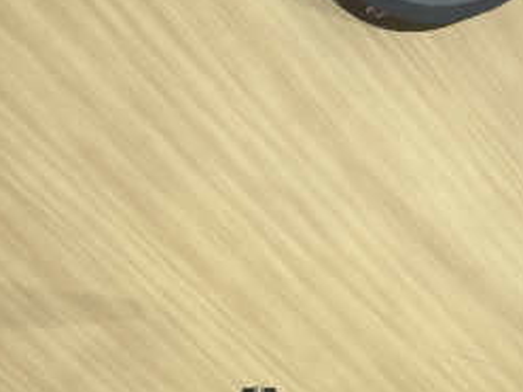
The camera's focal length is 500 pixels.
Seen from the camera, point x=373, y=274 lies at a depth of 205 millimeters.
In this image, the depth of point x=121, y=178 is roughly 199 millimeters.
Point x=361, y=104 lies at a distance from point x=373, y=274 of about 68 millimeters.
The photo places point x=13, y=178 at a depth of 200 millimeters.
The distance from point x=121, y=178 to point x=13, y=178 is 43 millimeters.
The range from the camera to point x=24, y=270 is 207 millimeters.
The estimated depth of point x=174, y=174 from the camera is 199 millimeters.
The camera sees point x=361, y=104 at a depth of 192 millimeters.
